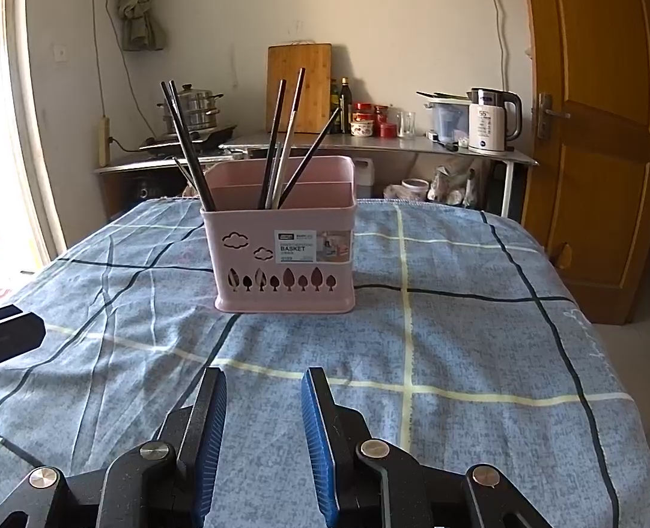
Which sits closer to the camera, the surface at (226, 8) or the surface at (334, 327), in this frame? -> surface at (334, 327)
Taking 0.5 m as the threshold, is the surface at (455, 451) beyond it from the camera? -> No
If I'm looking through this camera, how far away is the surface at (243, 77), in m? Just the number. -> 1.64
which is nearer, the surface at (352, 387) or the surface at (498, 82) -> surface at (352, 387)
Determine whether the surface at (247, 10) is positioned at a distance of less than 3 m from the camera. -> Yes
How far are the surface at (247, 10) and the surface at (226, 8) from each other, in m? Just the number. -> 0.11
